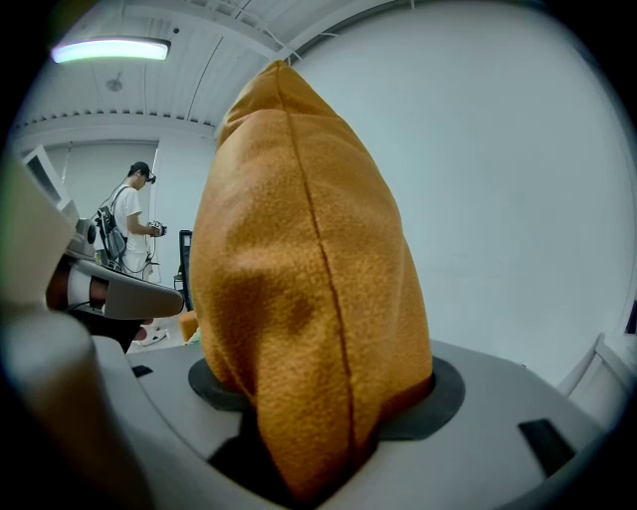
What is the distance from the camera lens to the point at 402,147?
0.475 m

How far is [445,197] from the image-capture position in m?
0.410

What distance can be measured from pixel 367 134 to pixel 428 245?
0.541 m

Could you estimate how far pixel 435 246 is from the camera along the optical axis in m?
0.450

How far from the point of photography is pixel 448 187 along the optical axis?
0.398 m

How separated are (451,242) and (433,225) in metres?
0.085

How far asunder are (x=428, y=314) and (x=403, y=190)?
0.474 m

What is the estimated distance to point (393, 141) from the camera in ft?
1.613

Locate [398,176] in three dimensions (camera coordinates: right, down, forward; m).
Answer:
(0.300, -0.300, 0.506)

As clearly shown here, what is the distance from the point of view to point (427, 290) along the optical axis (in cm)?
47.4

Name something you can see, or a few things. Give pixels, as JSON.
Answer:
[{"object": "pillow", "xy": [299, 279]}]

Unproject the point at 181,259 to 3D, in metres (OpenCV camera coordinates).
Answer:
(-1.512, 0.055, 1.288)

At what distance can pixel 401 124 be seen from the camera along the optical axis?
0.453m

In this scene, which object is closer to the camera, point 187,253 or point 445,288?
point 445,288

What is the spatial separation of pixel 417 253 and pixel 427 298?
0.170 meters

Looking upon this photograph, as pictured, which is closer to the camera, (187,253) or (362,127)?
(362,127)

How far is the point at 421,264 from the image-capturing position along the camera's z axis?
485 millimetres
